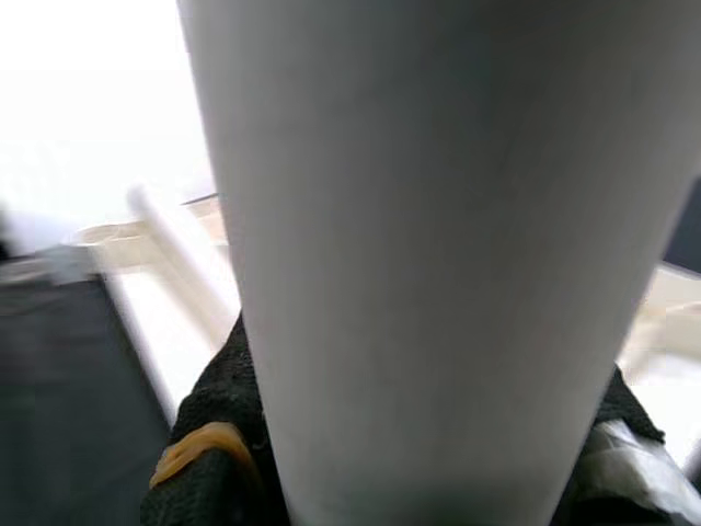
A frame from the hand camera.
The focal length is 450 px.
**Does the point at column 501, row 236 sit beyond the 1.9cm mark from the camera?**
Yep

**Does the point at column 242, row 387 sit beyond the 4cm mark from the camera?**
Yep

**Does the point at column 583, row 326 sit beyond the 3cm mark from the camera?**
Yep

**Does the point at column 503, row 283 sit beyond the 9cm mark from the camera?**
Nope

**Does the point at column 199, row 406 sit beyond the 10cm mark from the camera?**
Nope

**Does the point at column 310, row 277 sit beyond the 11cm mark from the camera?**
Nope

